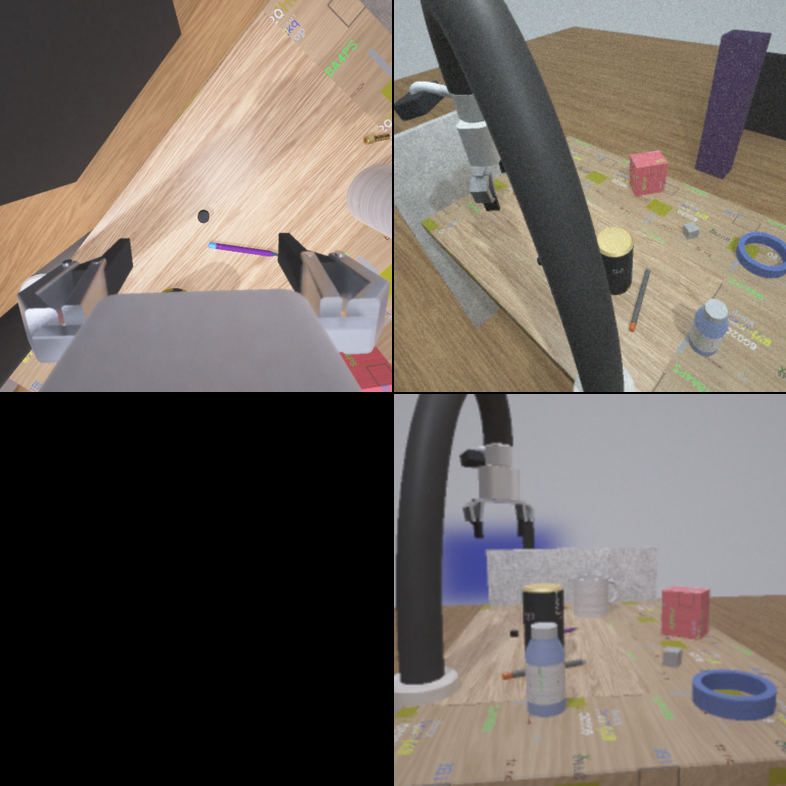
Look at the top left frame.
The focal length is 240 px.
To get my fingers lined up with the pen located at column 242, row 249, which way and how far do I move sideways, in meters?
right: 0.05
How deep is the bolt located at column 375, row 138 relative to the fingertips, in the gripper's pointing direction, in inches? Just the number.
7
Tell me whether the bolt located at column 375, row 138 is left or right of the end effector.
right
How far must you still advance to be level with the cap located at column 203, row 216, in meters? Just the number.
0.18
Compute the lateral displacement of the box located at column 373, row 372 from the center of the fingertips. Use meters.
right: 0.23
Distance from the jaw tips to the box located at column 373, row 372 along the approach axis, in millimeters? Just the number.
120
